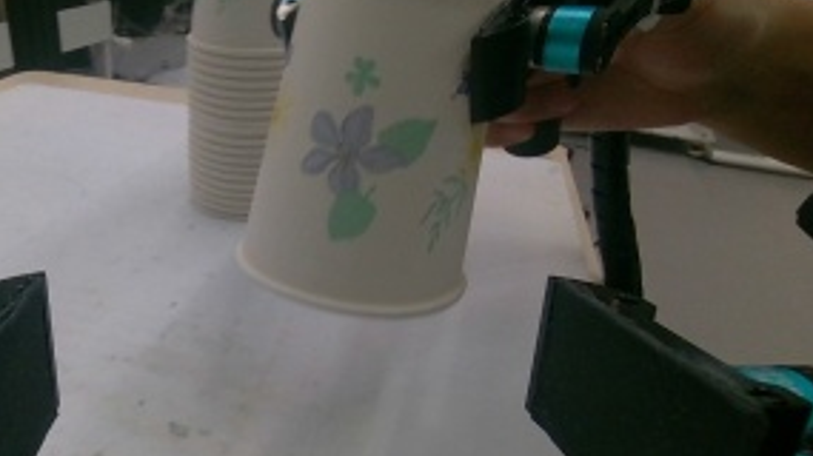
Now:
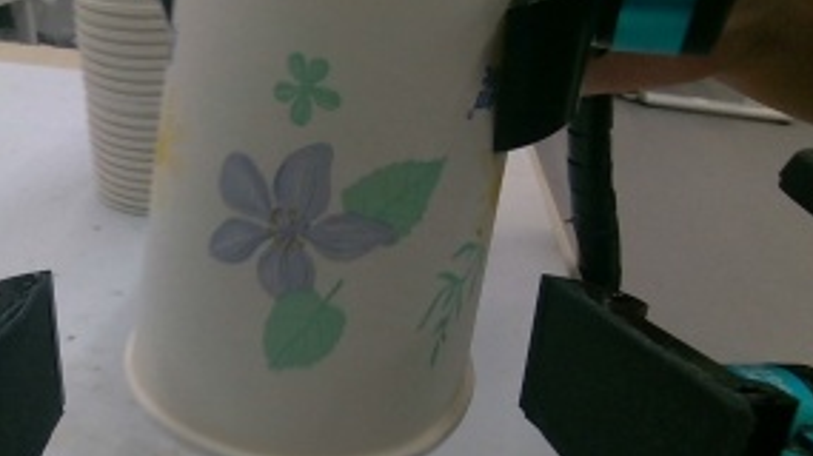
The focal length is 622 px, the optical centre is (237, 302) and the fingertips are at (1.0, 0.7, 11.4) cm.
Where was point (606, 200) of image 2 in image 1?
[626, 227]
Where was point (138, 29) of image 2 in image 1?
[236, 68]
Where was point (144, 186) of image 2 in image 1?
[232, 194]
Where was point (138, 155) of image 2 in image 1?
[230, 168]
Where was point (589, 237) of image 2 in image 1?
[612, 258]
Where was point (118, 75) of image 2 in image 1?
[218, 103]
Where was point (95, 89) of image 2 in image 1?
[198, 114]
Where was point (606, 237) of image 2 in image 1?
[628, 259]
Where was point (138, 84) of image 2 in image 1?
[234, 110]
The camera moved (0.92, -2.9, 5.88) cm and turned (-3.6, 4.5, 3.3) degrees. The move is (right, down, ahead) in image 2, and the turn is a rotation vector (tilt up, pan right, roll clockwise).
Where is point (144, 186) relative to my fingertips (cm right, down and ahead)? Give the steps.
In image 1: (232, 194)
Lens distortion: small
Corrected for the turn = (232, 194) rotated by (3.6, -4.5, -3.3) degrees = (175, 155)
Parallax in x = 175 − 144 = 31 px
Pixels from centre = 175 − 237 = -62 px
Depth = (focal length × move right − pixels from centre × move ahead) / parallax = (622 × 0.92 − (-62) × 5.88) / 31 = (572.24 − (-364.56)) / 31 = 936.8 / 31 = 30.2 cm
Right of the camera = (x − centre x) × depth / focal length = (144 − 237) × 30.2 / 622 = -4.5 cm
Down from the camera = (y − centre y) × depth / focal length = (186 − 302) × 30.2 / 622 = -5.6 cm
From the fingertips = (right, down, depth) − fingertips = (-4.5, -5.6, 30.2) − (1.0, 0.7, 11.4) = (-5.5, -6.3, 18.8) cm
Would the fingertips close on that exact spot? no
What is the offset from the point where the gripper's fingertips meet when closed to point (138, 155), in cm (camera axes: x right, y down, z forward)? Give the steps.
In image 1: (230, 168)
Lens distortion: small
Corrected for the turn = (230, 168) rotated by (3.6, -4.5, -3.3) degrees = (171, 128)
Parallax in x = 171 − 138 = 33 px
Pixels from centre = 171 − 237 = -66 px
Depth = (focal length × move right − pixels from centre × move ahead) / parallax = (622 × 0.92 − (-66) × 5.88) / 33 = (572.24 − (-388.08)) / 33 = 960.32 / 33 = 29.1 cm
Right of the camera = (x − centre x) × depth / focal length = (138 − 237) × 29.1 / 622 = -4.6 cm
Down from the camera = (y − centre y) × depth / focal length = (155 − 302) × 29.1 / 622 = -6.9 cm
From the fingertips = (right, down, depth) − fingertips = (-4.6, -6.9, 29.1) − (1.0, 0.7, 11.4) = (-5.6, -7.6, 17.7) cm
Would the fingertips close on that exact spot? no
